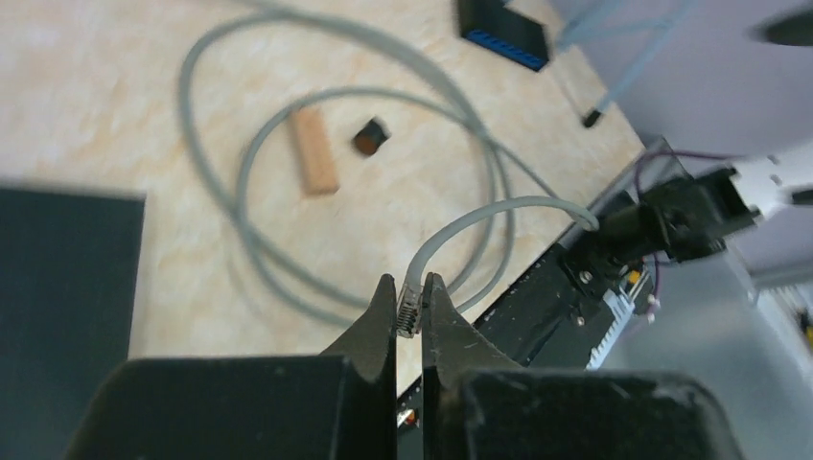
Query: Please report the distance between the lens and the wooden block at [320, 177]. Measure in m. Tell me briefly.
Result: About 0.340 meters from the camera.
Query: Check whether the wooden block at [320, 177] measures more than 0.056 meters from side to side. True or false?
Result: False.
